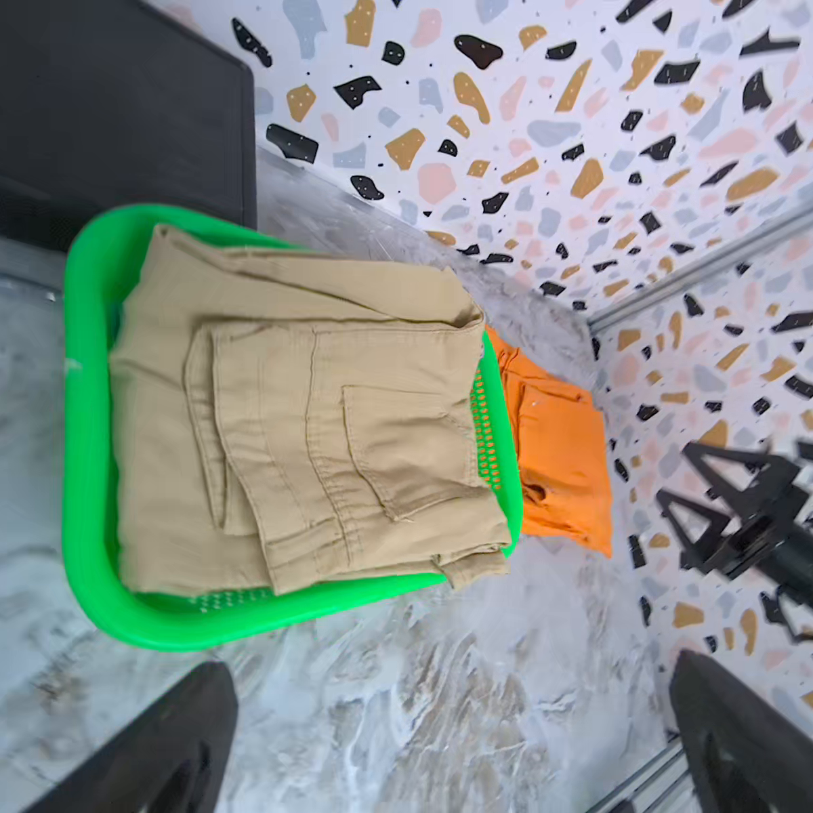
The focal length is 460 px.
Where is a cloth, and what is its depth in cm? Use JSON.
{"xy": [293, 365], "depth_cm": 33.8}
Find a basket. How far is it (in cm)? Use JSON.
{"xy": [148, 619], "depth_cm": 24.2}
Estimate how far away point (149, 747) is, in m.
0.070
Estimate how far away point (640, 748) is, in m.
0.675
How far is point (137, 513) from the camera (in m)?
0.253
